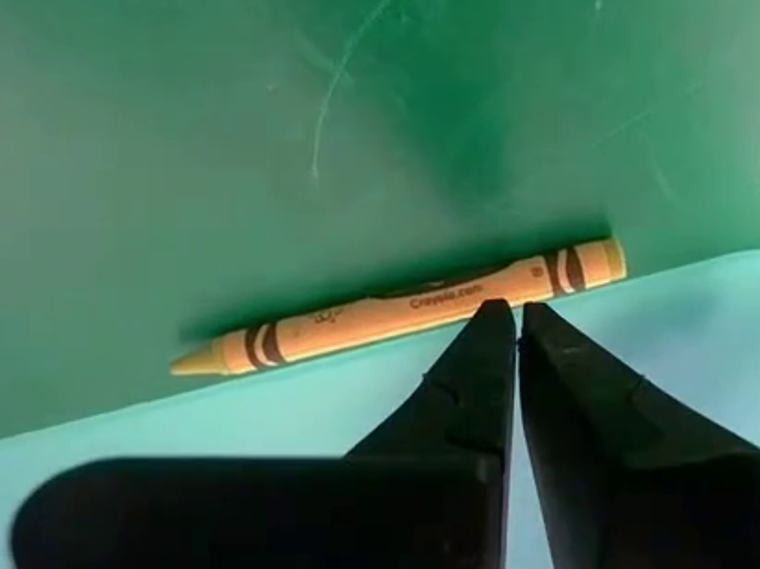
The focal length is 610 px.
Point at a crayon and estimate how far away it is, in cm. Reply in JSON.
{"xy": [376, 318], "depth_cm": 11.7}
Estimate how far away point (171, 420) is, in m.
0.133
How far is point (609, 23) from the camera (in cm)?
9.0
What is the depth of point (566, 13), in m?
0.088
